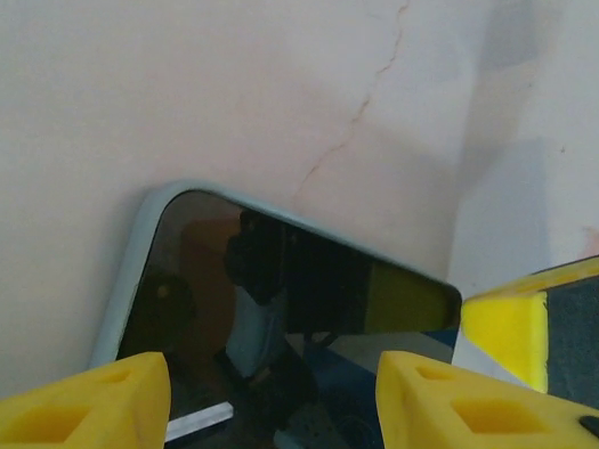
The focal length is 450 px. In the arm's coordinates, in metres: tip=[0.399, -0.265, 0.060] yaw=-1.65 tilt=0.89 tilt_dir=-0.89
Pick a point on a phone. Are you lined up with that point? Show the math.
Phone: pixel (270, 313)
Spot straight below the gripper: (198, 354)
Offset right in the picture ≈ 0.026 m
Offset up in the picture ≈ 0.008 m
Picture right, in the arm's axes = (cos(yaw), sin(yaw)) = (cos(-1.65), sin(-1.65)) = (-0.079, -0.997)
Picture up, in the arm's axes = (-sin(yaw), cos(yaw)) = (0.997, -0.079)
Move = offset right · picture right + offset up · picture up = 0.026 · (-0.079, -0.997) + 0.008 · (0.997, -0.079) = (0.006, -0.027) m
New position = tip + move = (0.399, -0.265) + (0.006, -0.027) = (0.405, -0.292) m
Distance to move = √(0.006² + (-0.027)²) = 0.028 m
Lined up (within 0.02 m)? 0.028 ≥ 0.02, so no
